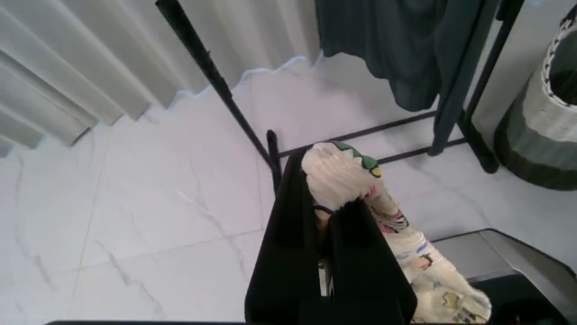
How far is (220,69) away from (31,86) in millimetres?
822

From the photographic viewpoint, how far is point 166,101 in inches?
57.65

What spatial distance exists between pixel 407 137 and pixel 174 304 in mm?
1013

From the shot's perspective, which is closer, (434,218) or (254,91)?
(434,218)

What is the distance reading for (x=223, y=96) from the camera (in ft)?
2.454

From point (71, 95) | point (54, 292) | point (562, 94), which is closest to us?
point (562, 94)

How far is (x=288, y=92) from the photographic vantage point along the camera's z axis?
1.343 meters

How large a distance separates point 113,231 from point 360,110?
1131 millimetres

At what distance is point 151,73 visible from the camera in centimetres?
135.3

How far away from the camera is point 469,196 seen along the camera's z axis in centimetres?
93.4

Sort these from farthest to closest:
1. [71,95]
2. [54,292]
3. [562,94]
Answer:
[71,95] > [54,292] > [562,94]

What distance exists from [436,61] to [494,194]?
0.555 m

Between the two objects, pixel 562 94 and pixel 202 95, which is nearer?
pixel 562 94

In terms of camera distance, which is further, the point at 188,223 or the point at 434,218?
the point at 188,223

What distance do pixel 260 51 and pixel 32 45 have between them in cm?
89.4

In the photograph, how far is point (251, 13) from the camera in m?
1.186

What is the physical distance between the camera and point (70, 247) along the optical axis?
3.959 ft

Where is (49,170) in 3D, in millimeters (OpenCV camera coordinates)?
(-1210, 29, 1471)

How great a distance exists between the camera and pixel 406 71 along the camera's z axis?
2.157 ft

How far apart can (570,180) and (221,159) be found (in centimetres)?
115.1

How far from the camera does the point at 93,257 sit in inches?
45.58

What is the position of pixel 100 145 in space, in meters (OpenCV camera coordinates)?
(-0.941, -0.094, 1.467)

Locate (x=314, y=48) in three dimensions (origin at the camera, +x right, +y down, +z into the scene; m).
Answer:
(0.126, -0.530, 1.333)
